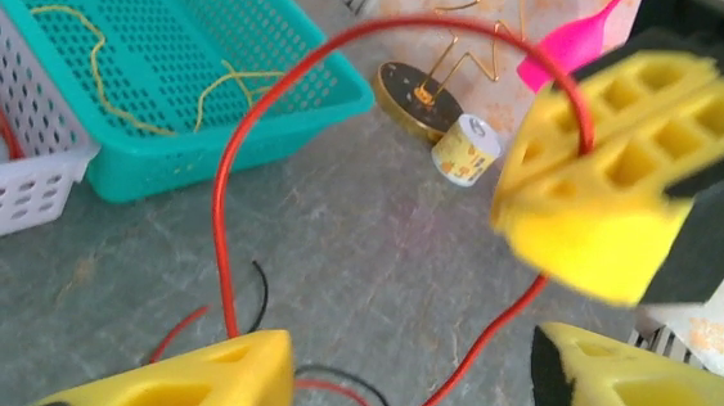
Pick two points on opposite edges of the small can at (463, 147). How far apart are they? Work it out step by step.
Physical span ≈ 7.0 cm
Edge pixels: (446, 132), (486, 168)
Span in the image = √((486 − 446)² + (168 − 132)²) = 54 px
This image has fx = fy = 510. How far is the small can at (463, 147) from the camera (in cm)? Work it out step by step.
Distance = focal length × physical span / span in the image = 510 × 7.0 / 54 = 66.1 cm
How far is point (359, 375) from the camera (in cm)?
39.6
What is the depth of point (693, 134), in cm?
11.1
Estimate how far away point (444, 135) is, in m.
0.696
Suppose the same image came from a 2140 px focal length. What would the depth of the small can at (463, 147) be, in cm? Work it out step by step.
Distance = focal length × physical span / span in the image = 2140 × 7.0 / 54 = 277.4 cm
